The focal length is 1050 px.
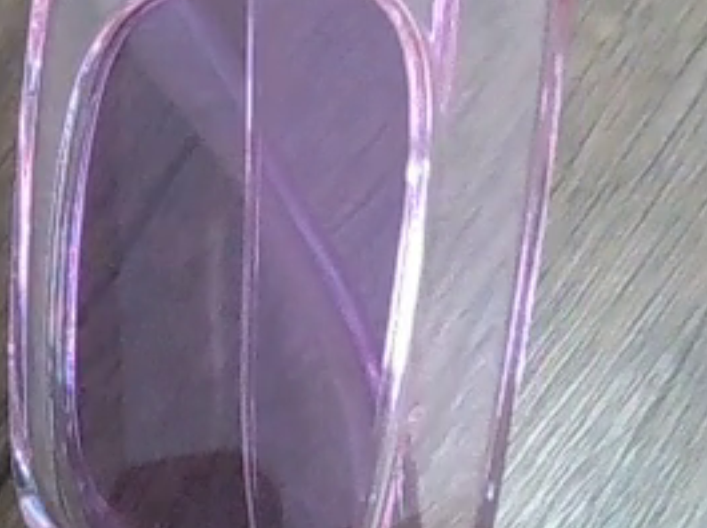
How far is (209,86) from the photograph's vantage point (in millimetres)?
106

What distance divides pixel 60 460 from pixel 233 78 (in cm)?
4.4

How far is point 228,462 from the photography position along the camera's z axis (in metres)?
0.103

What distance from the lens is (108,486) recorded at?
4.20 inches

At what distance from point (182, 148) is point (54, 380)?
28 mm

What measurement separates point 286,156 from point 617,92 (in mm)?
37

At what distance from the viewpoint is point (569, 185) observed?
11.5 cm

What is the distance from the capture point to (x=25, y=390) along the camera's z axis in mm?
110

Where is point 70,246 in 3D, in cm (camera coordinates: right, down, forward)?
(-3.0, -0.2, 10.8)

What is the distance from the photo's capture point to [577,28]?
0.113 metres

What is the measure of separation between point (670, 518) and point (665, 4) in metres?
0.056

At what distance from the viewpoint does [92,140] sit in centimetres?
10.8

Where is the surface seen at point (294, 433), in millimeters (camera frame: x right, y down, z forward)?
(-6, 17, 103)

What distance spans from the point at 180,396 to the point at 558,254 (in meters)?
0.043

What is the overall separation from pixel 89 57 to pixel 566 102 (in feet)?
0.166

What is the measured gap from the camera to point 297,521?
0.335 feet

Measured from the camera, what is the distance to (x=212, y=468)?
4.07 inches

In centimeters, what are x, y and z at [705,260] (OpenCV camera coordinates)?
(3.8, 0.0, 11.8)
